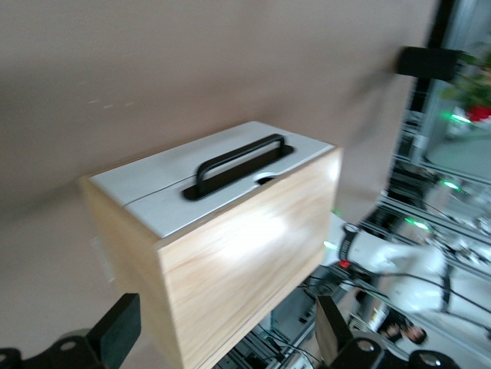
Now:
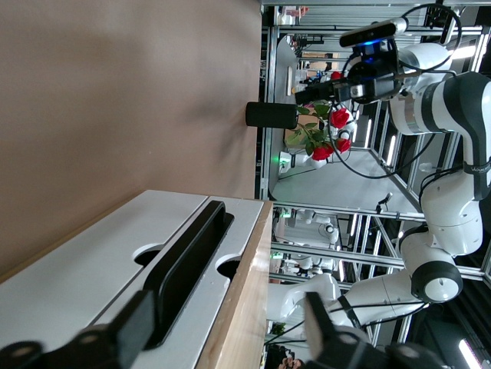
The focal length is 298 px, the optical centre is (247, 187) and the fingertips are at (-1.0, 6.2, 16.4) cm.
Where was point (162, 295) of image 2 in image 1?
[203, 179]
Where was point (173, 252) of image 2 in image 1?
[218, 158]
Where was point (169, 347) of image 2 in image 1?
[199, 204]
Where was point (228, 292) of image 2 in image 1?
[251, 191]
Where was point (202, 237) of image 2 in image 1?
[257, 158]
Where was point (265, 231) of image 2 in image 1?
[315, 167]
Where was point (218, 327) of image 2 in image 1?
[229, 204]
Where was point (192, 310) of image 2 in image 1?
[222, 193]
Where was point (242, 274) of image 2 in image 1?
[268, 184]
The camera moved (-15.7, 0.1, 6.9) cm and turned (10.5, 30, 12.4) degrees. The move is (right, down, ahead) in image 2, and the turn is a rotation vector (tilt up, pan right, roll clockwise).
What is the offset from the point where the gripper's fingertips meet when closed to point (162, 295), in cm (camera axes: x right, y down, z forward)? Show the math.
Same point in image 1: (203, 179)
Lens distortion: small
Corrected for the turn = (203, 179) rotated by (-10.5, -30, -12.4) degrees = (15, 273)
Disparity in x = 15 - 162 = -147 px
Pixels from centre = 15 - 247 = -232 px
Depth = (focal length * move right - pixels from centre * move ahead) / disparity = (298 * (-15.7) - (-232) * 6.9) / (-147) = (-4678.6 - (-1600.8)) / (-147) = -3077.8 / (-147) = 20.9 cm
Right of the camera = (x - centre x) * depth / focal length = (162 - 247) * 20.9 / 298 = -6.0 cm
Down from the camera = (y - centre y) * depth / focal length = (295 - 187) * 20.9 / 298 = 7.6 cm
From the fingertips = (right, down, depth) - fingertips = (-6.0, 7.6, 20.9) - (-1.0, 6.2, 16.4) = (-5.0, 1.4, 4.5) cm
Between the fingers? no
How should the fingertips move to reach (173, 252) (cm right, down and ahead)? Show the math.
Same point in image 1: (218, 158)
Lens distortion: small
Corrected for the turn = (218, 158) rotated by (-10.5, -30, -12.4) degrees = (34, 242)
Disparity in x = 34 - 173 = -139 px
Pixels from centre = 34 - 247 = -213 px
Depth = (focal length * move right - pixels from centre * move ahead) / disparity = (298 * (-15.7) - (-213) * 6.9) / (-139) = (-4678.6 - (-1469.7)) / (-139) = -3208.9 / (-139) = 23.1 cm
Right of the camera = (x - centre x) * depth / focal length = (173 - 247) * 23.1 / 298 = -5.7 cm
Down from the camera = (y - centre y) * depth / focal length = (252 - 187) * 23.1 / 298 = 5.0 cm
From the fingertips = (right, down, depth) - fingertips = (-5.7, 5.0, 23.1) - (-1.0, 6.2, 16.4) = (-4.7, -1.2, 6.7) cm
Between the fingers? no
